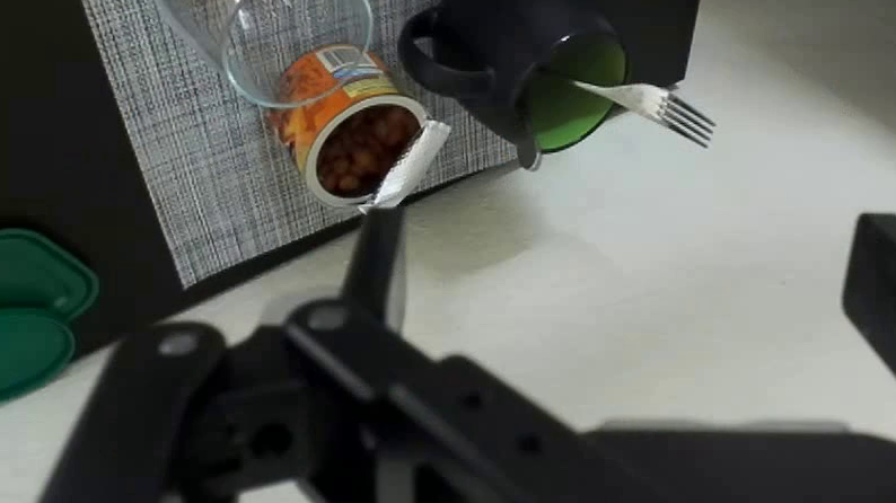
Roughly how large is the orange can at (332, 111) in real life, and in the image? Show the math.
Real span ≈ 9.0 cm
Edge pixels: (290, 67), (388, 170)
Apparent span = √((388 - 290)² + (170 - 67)²) = 142 px
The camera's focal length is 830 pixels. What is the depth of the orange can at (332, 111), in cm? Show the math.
Distance = focal length · real span / apparent span = 830 · 9.0 / 142 = 52.6 cm
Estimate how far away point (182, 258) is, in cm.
54.9
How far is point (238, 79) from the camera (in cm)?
47.7
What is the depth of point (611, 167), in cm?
67.7
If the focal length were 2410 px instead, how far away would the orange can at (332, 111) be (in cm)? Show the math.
Distance = focal length · real span / apparent span = 2410 · 9.0 / 142 = 152.7 cm
